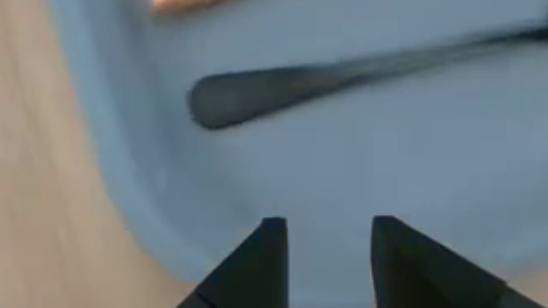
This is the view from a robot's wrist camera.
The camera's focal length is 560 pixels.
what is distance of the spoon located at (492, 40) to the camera 17.6 cm
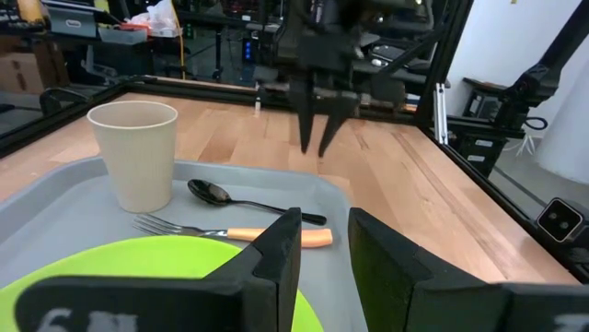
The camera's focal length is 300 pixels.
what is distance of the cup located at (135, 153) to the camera 28.0 cm
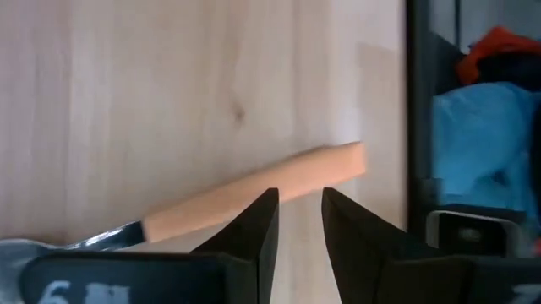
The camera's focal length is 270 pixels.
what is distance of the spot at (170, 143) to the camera 14.9 cm
